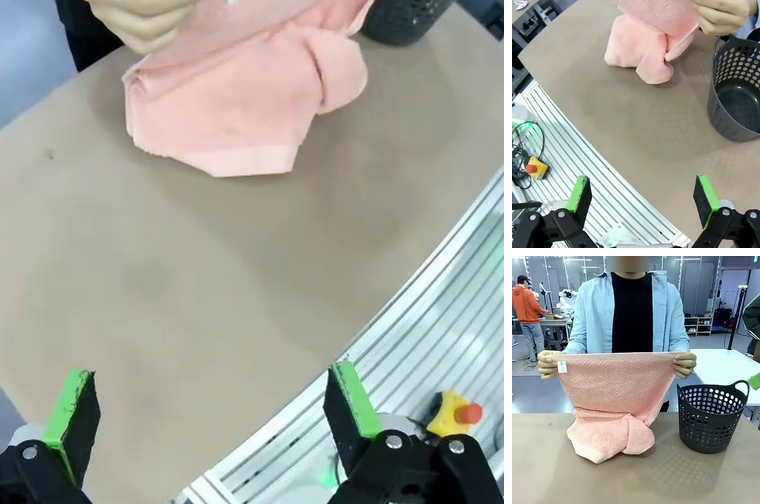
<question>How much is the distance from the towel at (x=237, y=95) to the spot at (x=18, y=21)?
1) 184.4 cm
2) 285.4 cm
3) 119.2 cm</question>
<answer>1</answer>
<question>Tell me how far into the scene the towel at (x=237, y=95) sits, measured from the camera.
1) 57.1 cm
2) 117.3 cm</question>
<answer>1</answer>
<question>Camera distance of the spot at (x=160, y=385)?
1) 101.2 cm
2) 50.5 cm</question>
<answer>2</answer>
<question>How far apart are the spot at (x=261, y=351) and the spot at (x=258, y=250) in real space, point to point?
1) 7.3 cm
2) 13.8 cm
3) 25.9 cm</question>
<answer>2</answer>
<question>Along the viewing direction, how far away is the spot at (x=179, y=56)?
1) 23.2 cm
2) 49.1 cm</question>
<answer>2</answer>
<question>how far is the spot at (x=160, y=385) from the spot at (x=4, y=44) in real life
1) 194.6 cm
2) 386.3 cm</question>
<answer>1</answer>
